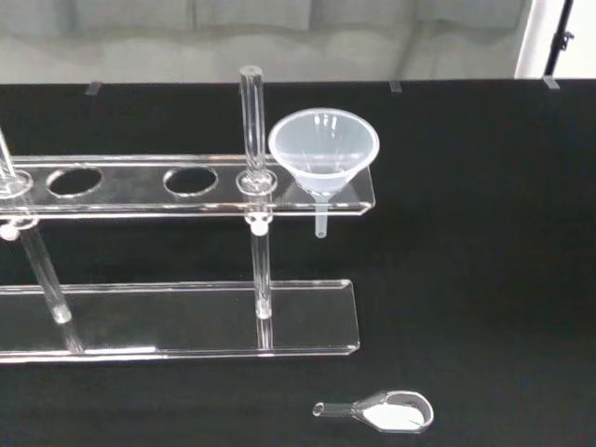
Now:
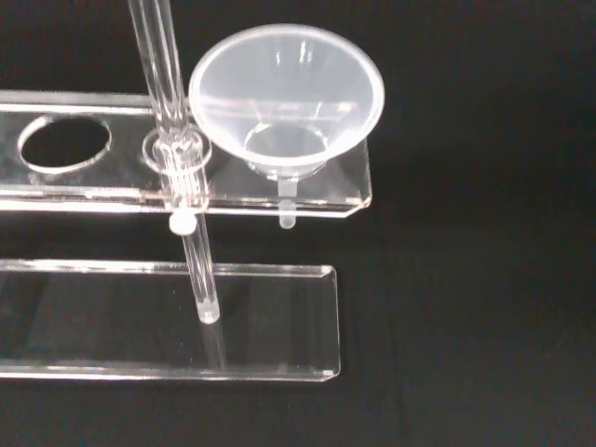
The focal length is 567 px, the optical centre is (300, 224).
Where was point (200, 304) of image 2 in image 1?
[258, 301]
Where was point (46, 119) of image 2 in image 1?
[178, 169]
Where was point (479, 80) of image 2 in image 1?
[450, 154]
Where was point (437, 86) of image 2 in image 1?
[419, 159]
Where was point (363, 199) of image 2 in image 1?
[370, 203]
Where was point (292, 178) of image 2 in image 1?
[325, 192]
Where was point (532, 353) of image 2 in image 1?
[497, 334]
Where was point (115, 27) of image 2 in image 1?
[175, 127]
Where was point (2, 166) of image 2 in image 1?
[154, 193]
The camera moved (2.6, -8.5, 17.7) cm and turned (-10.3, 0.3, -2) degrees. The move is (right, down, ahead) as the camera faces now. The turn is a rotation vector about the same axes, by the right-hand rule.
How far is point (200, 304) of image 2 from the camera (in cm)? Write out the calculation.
Same point in image 1: (258, 301)
Lens distortion: small
Corrected for the turn = (258, 301) rotated by (10.3, -0.3, 2) degrees = (254, 197)
Shift in y = 197 − 304 = -107 px
Pixels from centre = 197 − 224 = -27 px
Depth = (focal length × move down − pixels from centre × move ahead) ÷ shift = (567 × (-8.5) − (-27) × 17.7) ÷ (-107) = (-4819.5 − (-477.9)) ÷ (-107) = -4341.6 ÷ (-107) = 40.6 cm
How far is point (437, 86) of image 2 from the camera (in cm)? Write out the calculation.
Same point in image 1: (419, 159)
Lens distortion: small
Corrected for the turn = (419, 159) rotated by (10.3, -0.3, 2) degrees = (424, 57)
Shift in y = 57 − 86 = -29 px
Pixels from centre = 57 − 224 = -167 px
Depth = (focal length × move down − pixels from centre × move ahead) ÷ shift = (567 × (-8.5) − (-167) × 17.7) ÷ (-29) = (-4819.5 − (-2955.9)) ÷ (-29) = -1863.6 ÷ (-29) = 64.3 cm
